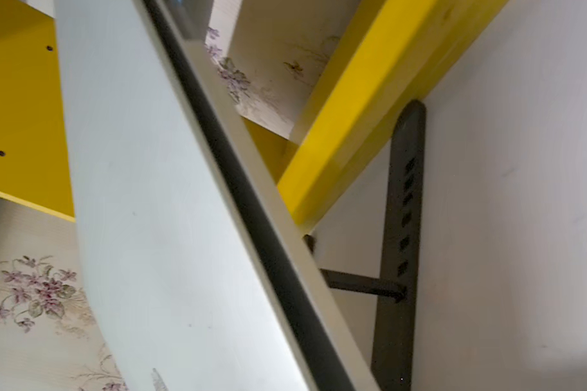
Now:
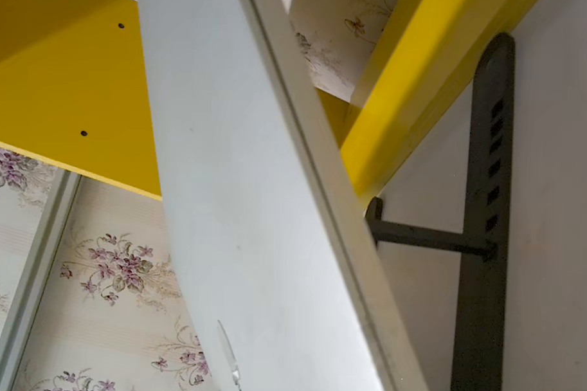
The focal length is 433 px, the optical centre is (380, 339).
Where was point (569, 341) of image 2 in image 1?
[462, 380]
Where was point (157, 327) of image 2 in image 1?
[77, 355]
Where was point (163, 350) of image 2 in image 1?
[84, 380]
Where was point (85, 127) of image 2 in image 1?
[3, 147]
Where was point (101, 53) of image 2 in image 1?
[26, 73]
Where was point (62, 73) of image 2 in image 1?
out of view
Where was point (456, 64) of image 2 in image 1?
[378, 120]
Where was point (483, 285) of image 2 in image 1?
[395, 326]
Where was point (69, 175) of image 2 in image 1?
out of view
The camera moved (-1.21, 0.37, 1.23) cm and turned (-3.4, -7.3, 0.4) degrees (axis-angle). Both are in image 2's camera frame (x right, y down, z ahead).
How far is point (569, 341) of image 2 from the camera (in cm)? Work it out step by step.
In image 1: (462, 380)
Lens distortion: small
With the camera's turn undone = (462, 380) rotated by (3.4, 7.3, -0.4) degrees = (521, 354)
Disparity in x = 521 - 569 = -48 px
Pixels from centre = 521 - 380 = 141 px
Depth = (focal length · move right - pixels from centre · move ahead) / disparity = (433 · (-1.21) - 141 · 1.23) / (-48) = (-523.93 - 173.43) / (-48) = -697.36 / (-48) = 14.5 cm
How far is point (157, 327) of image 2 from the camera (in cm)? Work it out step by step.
In image 1: (77, 355)
Lens distortion: small
With the camera's turn undone = (77, 355) rotated by (3.4, 7.3, -0.4) degrees = (153, 331)
Disparity in x = 153 - 157 = -4 px, too small to triangulate
Estimated depth ≈ 77.1 cm
